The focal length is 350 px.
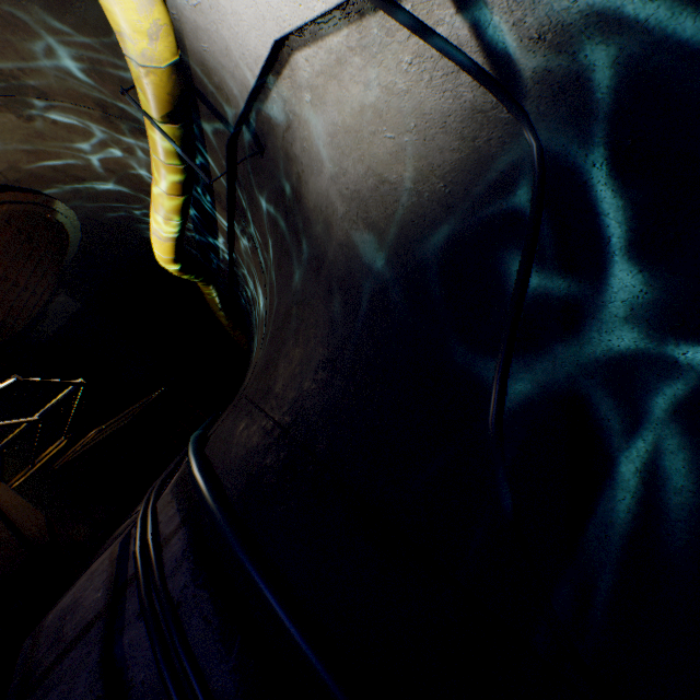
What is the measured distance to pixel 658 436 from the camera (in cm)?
128

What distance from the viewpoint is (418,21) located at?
125 cm

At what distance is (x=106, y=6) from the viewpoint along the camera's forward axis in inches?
88.9

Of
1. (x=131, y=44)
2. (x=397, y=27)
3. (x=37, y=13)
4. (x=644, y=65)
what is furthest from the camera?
(x=37, y=13)

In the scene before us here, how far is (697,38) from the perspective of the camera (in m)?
1.02

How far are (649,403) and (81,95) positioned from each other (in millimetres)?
5702

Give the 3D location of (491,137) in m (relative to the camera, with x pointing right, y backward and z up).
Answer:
(0.60, -1.49, 0.91)

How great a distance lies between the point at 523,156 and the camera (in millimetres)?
1435

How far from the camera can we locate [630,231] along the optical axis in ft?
4.18

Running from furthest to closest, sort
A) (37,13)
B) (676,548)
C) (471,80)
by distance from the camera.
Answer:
(37,13) > (471,80) > (676,548)

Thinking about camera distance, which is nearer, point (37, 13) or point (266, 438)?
point (266, 438)

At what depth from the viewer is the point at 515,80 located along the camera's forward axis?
53.5 inches

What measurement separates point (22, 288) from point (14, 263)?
46 centimetres

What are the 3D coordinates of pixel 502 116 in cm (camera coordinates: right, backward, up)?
(63, -144, 96)

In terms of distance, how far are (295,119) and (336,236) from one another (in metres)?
0.87

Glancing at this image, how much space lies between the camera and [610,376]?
53.8 inches

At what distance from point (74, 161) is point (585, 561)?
22.7 ft

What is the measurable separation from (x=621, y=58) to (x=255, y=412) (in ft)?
8.95

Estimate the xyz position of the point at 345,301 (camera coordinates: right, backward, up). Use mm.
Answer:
(-32, -2285, 318)

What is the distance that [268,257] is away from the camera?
12.8ft

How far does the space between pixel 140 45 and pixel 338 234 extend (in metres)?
1.96

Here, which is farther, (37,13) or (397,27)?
(37,13)

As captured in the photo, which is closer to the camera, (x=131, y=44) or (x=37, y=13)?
(x=131, y=44)
